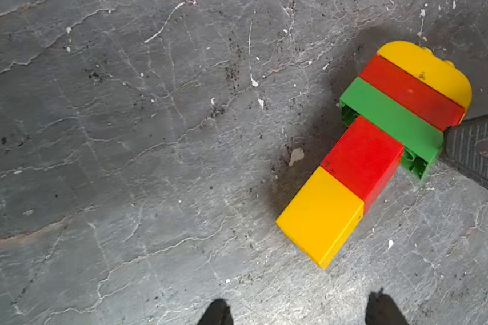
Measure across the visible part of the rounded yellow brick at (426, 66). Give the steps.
Physical span ≈ 5.6 cm
Edges: (388, 43), (471, 93)
Apparent span = √((471 - 388)² + (93 - 43)²) = 97 px
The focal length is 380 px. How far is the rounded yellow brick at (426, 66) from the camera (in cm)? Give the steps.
Distance = focal length × physical span / apparent span = 380 × 5.6 / 97 = 21.9 cm
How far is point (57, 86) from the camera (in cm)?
19.5
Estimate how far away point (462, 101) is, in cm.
22.3
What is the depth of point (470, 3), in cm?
33.2
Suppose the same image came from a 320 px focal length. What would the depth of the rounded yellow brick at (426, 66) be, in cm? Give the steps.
Distance = focal length × physical span / apparent span = 320 × 5.6 / 97 = 18.5 cm
